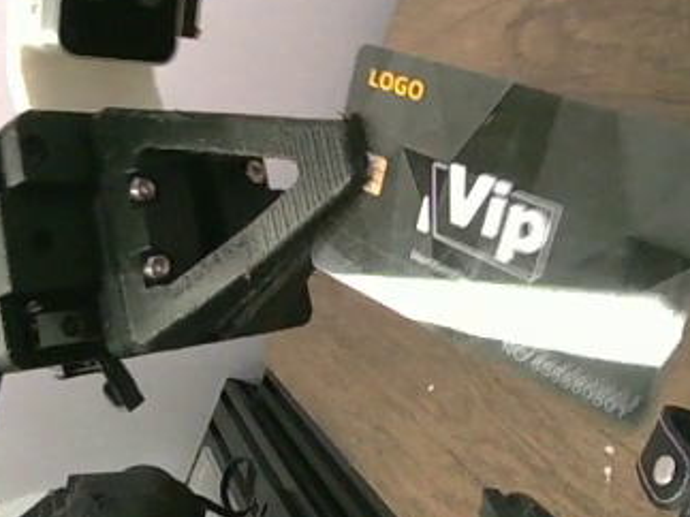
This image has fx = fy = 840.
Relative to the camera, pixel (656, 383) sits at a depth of 5.7 inches.
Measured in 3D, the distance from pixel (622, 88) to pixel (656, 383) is 11.0 inches.
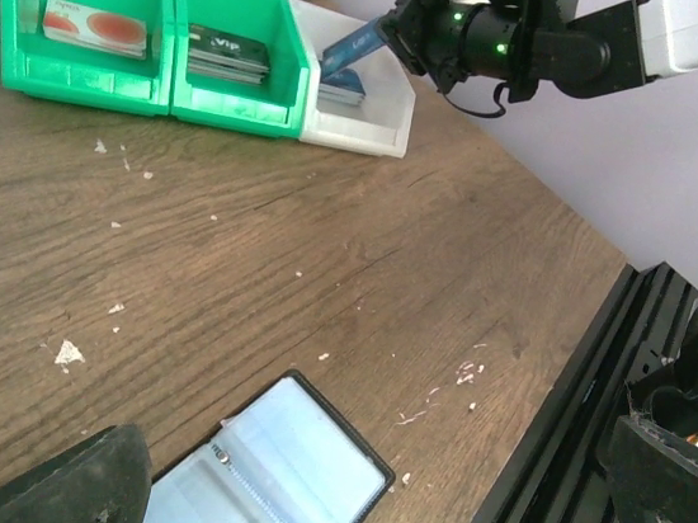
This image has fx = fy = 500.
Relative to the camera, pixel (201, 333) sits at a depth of 14.0 inches.
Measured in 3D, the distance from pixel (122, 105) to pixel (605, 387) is 20.4 inches.
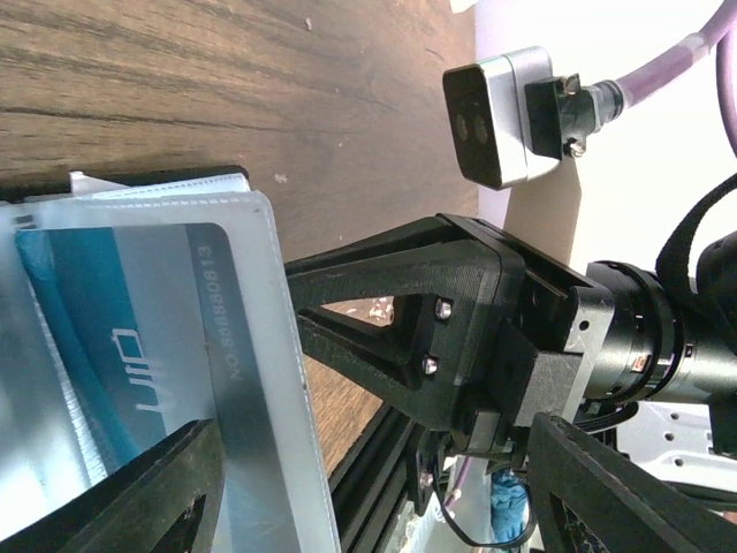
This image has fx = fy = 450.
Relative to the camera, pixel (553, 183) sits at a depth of 6.1 inches.
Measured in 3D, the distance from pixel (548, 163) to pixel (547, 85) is 0.9 inches.
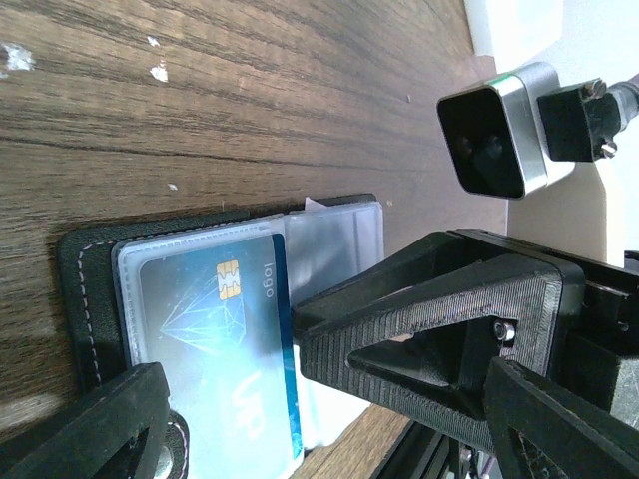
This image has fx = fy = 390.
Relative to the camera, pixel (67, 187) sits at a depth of 3.4 inches.
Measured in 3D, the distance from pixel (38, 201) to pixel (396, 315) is 3.8 inches.
